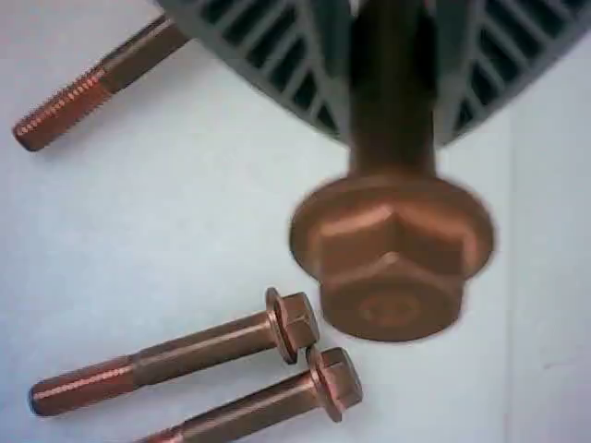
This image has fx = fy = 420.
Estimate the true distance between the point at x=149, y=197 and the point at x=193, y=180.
Close to 1.2 in.
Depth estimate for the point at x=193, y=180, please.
Depth: 10.7 in.
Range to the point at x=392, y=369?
10.5 in.
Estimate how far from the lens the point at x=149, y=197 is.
The camera is 10.8 in from the point at x=149, y=197.
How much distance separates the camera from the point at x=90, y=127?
That's 10.9 in.
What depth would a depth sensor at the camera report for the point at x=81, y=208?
It's about 11.0 in away.
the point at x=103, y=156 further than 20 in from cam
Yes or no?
no
